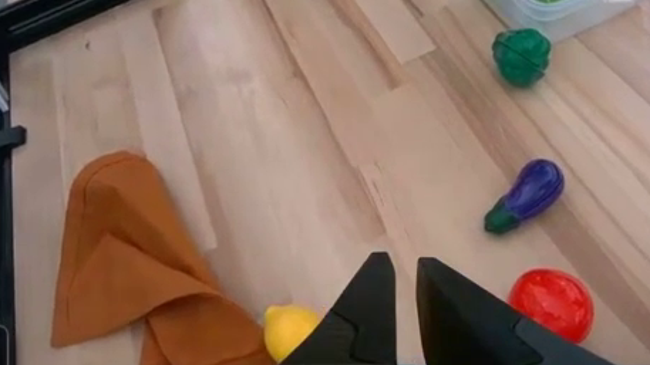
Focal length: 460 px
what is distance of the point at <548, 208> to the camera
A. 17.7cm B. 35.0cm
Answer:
B.
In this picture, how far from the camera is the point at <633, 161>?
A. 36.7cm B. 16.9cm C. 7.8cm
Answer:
A.
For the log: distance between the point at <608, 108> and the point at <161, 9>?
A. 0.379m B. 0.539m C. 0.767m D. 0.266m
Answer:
B.
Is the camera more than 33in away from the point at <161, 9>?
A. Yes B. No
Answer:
B.
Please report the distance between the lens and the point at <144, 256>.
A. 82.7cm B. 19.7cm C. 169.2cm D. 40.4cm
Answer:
D.
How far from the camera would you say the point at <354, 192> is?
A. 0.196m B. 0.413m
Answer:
B.
